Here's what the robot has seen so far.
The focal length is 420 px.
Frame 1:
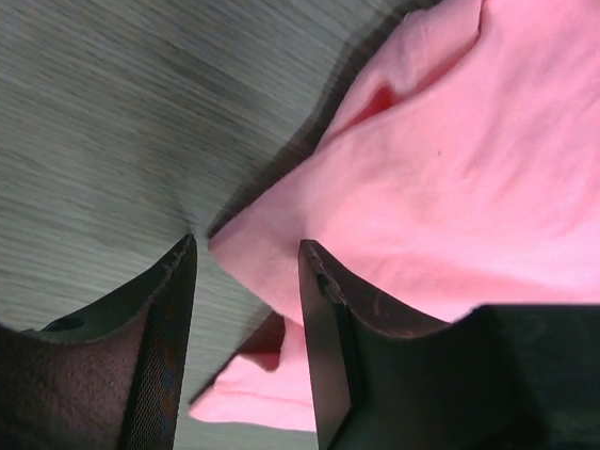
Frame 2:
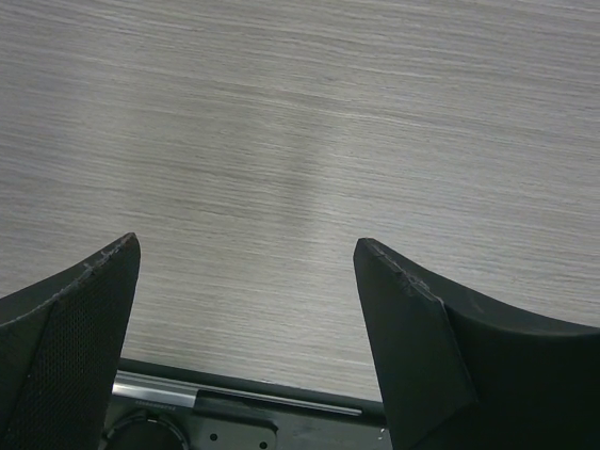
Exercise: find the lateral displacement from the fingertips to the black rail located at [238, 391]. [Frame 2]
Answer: Probably 1.4 centimeters to the left.
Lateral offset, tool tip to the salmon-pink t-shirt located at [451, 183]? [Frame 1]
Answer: I'd say 7.1 centimeters to the right.
